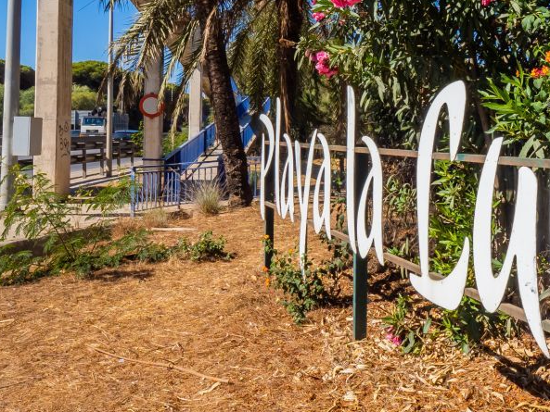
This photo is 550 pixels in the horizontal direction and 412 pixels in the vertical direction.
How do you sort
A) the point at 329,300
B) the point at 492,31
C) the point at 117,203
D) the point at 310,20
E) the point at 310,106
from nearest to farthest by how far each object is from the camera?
the point at 492,31, the point at 329,300, the point at 117,203, the point at 310,20, the point at 310,106

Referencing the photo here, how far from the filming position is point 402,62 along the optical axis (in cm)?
398

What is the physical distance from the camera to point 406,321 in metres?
4.64

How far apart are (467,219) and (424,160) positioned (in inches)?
23.2

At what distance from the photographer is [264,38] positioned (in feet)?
45.5

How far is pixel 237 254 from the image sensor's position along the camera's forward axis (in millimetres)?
7595

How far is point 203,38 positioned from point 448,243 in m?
8.19

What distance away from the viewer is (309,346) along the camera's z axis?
4.78 m

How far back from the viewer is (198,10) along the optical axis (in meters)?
11.4

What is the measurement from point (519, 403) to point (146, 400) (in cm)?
203

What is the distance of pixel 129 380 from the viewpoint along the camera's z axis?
14.9 ft

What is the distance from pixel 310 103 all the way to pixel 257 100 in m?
1.68

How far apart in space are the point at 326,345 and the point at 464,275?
5.24ft

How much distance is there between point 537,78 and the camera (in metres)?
3.12

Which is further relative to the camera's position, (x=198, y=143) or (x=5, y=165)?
(x=198, y=143)

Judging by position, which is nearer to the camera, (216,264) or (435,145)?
(435,145)

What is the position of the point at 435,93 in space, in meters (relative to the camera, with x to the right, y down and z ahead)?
(0.92, -0.64, 4.13)

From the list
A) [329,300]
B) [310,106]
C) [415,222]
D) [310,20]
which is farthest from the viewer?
[310,106]

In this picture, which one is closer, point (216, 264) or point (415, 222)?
point (415, 222)

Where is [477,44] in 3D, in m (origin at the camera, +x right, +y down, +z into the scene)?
(1.09, -0.88, 3.88)

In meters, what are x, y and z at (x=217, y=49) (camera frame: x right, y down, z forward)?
(-0.81, -2.32, 11.22)

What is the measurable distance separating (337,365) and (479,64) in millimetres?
1963

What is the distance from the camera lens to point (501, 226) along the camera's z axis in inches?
152
